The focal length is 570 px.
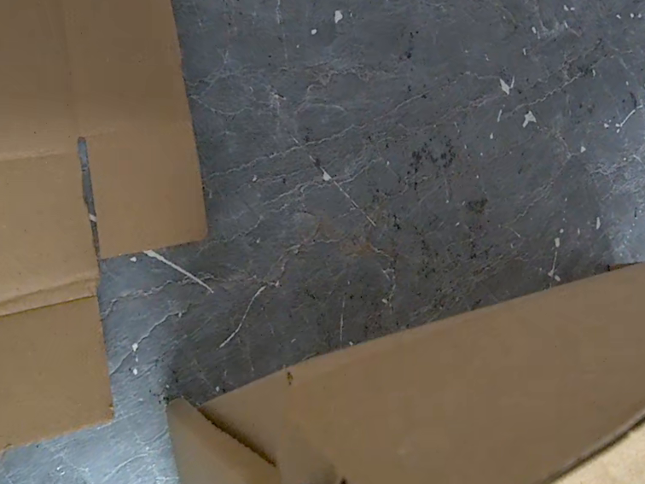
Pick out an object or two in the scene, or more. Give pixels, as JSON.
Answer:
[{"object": "box", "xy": [625, 419]}]

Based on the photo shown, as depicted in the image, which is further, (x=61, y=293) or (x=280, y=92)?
(x=280, y=92)

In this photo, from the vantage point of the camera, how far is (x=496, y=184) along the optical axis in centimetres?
32.9

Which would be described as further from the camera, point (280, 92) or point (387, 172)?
point (387, 172)

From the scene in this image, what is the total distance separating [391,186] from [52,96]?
16.4 centimetres

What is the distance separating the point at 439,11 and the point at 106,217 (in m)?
0.205

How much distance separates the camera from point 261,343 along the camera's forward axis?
0.903ft

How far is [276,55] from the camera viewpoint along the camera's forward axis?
276 mm

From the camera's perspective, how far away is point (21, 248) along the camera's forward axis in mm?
232

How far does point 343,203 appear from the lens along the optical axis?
29.1 centimetres

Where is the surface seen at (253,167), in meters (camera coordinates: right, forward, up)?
(-0.032, 0.272, 0.034)

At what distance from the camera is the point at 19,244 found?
23.2 centimetres

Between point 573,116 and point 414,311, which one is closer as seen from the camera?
point 414,311

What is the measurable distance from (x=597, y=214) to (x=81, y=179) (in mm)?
301

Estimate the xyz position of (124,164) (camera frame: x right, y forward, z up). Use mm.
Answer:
(-83, 243, 32)

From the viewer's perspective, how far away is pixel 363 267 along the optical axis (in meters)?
0.296

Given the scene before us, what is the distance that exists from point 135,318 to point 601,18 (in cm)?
33.1

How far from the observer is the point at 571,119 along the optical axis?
0.352 meters
